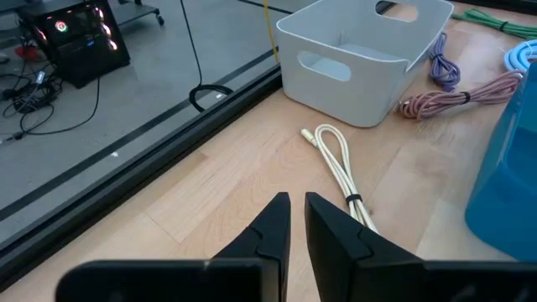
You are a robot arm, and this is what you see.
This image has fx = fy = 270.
Based on the hand-eye camera, up or down to aim at the blue bin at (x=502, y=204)?
down
Estimate how much forward motion is left before the fingertips draw level with the blue bin. Report lengths in cm. Digits only.
5.7
Does the blue bin lie left or right of the jaws?
right
